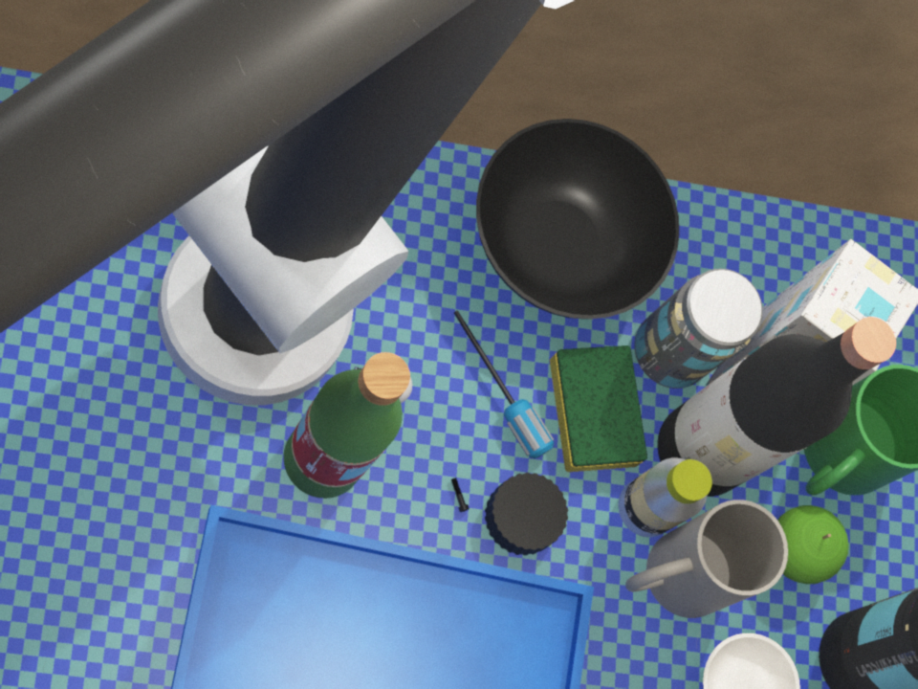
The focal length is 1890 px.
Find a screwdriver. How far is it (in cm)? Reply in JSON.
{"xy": [517, 411], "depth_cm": 142.2}
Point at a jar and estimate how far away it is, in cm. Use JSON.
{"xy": [698, 328], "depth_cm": 137.0}
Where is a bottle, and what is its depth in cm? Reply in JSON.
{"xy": [347, 427], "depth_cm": 123.8}
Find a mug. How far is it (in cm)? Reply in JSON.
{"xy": [729, 552], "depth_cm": 143.7}
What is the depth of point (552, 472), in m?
1.44
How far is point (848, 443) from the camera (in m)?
1.42
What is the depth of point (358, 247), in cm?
119.8
